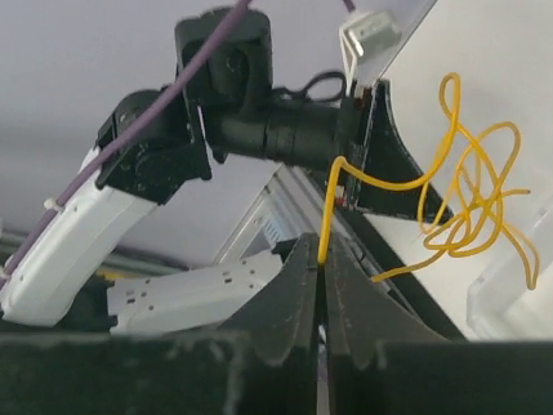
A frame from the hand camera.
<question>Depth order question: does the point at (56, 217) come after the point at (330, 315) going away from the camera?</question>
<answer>Yes</answer>
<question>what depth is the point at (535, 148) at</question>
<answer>21.8 in</answer>
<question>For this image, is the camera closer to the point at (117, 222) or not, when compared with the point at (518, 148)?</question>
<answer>Yes</answer>
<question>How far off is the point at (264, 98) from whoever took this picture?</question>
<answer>15.0 in</answer>
